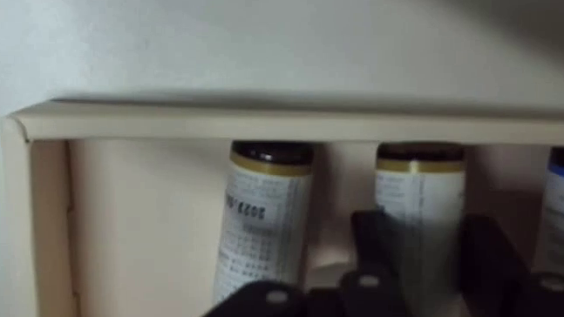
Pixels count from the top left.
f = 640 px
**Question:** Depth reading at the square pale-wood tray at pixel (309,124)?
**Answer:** 0.166 meters from the camera.

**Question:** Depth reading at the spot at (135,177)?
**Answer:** It's about 0.196 meters away.

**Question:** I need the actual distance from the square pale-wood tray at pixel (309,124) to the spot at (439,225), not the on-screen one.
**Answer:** Looks like 0.042 meters.

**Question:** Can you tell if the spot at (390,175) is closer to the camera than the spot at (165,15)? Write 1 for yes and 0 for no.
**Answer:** 1

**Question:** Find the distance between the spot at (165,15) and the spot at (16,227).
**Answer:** Best guess: 0.072 meters.

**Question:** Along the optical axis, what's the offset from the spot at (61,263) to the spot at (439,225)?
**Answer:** -0.035 meters.

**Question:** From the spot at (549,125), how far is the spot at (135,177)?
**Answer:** About 0.120 meters.

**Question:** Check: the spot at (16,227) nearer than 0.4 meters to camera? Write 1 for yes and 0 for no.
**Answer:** 1

